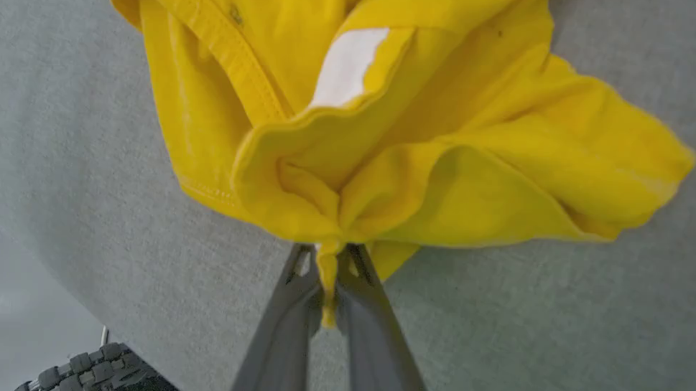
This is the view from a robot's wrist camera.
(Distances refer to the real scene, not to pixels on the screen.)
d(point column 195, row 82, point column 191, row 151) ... 2.3 centimeters
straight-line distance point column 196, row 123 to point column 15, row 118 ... 19.0 centimeters
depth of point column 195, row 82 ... 11.2 centimeters
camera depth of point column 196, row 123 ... 11.2 centimeters
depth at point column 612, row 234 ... 10.8 centimeters
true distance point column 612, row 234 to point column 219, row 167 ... 12.2 centimeters
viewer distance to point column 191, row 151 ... 11.6 centimeters
